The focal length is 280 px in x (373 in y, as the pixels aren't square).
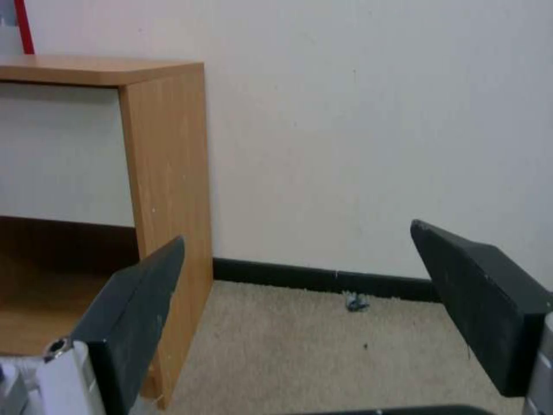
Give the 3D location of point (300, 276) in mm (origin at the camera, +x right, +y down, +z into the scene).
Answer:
(67, 147, 807)

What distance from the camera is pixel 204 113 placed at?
2.197 ft

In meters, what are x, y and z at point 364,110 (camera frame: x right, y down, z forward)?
(0.206, -0.173, 0.660)

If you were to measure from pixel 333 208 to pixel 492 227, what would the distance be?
0.420 meters

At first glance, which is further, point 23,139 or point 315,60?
point 315,60

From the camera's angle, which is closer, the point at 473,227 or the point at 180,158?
the point at 180,158

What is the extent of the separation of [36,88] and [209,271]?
1.629 ft

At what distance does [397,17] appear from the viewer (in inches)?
23.37

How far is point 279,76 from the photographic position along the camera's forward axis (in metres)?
0.651

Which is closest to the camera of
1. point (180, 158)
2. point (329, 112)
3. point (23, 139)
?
point (23, 139)

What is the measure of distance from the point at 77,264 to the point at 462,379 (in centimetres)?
92.4

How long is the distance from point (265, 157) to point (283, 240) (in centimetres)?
18.4

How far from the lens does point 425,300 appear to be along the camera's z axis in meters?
0.798

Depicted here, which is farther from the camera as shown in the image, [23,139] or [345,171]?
[345,171]

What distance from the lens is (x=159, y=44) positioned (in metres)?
0.649

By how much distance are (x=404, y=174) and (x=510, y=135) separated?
0.244 metres

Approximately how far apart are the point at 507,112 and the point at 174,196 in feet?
2.440

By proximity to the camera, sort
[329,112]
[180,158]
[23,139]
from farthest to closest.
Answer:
[329,112] → [180,158] → [23,139]

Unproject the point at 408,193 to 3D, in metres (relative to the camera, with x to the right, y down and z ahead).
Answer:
(0.336, -0.027, 0.718)

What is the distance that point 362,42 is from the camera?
0.615m

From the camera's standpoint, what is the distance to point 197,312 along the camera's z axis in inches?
26.57

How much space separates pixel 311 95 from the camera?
0.659 meters

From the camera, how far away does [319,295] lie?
78.6cm
